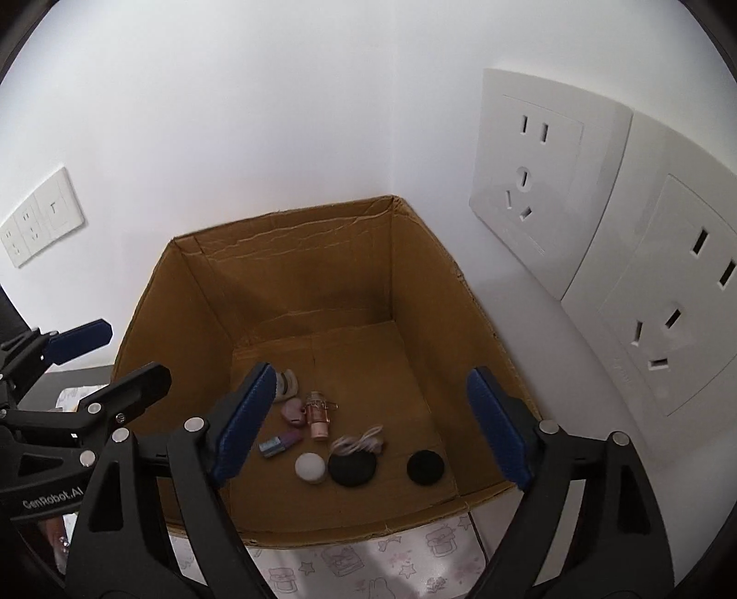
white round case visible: Yes
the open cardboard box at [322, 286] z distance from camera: 36.4 cm
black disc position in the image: [352, 469]
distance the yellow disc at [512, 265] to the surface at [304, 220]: No yellow disc in this image
